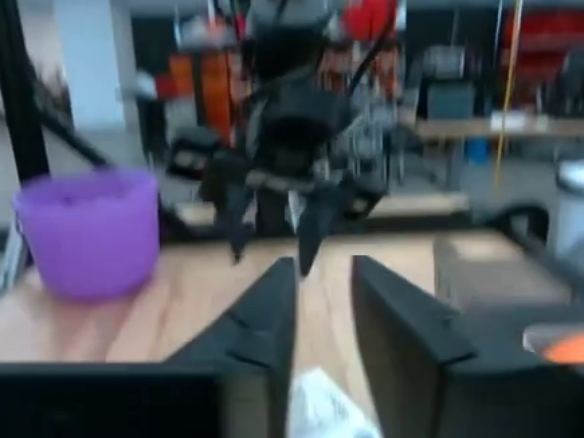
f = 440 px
What distance separates the round purple bowl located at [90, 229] from the camera?
(a) 19.4 inches
(b) 41.3 inches
a
For alignment with the round purple bowl, is a rightward move of the end effector required?
(a) Yes
(b) No
b
